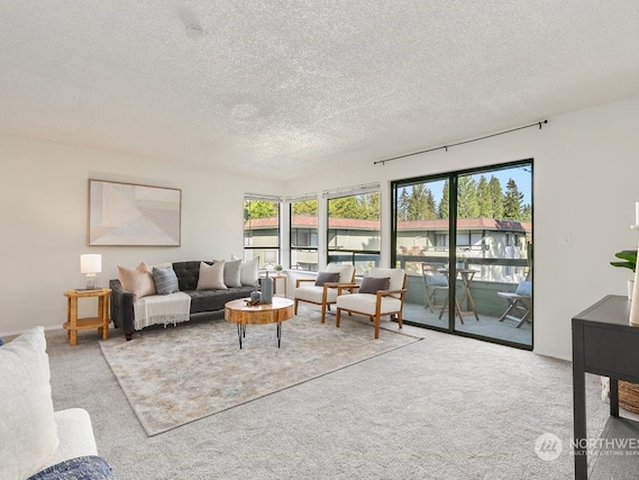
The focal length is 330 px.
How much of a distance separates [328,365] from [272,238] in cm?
434

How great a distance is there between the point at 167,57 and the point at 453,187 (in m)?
3.72

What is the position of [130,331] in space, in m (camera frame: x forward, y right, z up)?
(4.06, -2.33, -1.12)

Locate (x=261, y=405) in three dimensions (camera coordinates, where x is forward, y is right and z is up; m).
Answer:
(2.47, -0.44, -1.23)

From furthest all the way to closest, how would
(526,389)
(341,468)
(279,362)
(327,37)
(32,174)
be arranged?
1. (32,174)
2. (279,362)
3. (526,389)
4. (327,37)
5. (341,468)

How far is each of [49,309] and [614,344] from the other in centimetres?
581

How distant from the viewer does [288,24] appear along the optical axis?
81.1 inches

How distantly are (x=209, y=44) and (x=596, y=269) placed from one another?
4.02 meters

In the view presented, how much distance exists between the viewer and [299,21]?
2041 millimetres

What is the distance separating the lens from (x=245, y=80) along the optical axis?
9.07 ft

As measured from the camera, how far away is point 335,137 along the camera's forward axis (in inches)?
170

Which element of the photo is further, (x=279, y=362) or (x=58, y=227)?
(x=58, y=227)

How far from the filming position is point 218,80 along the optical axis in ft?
9.09

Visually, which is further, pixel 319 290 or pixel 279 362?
pixel 319 290

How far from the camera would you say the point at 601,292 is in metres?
3.34

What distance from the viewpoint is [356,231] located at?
19.7 ft

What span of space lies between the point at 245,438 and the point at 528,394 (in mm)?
2234

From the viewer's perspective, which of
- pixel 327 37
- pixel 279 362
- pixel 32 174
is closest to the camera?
pixel 327 37

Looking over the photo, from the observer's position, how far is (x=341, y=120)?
3703 millimetres

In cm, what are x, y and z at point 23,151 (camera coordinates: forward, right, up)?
(426, -386, 115)

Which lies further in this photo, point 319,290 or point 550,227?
point 319,290

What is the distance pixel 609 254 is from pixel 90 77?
4.97 metres

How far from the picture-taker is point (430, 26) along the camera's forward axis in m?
2.10
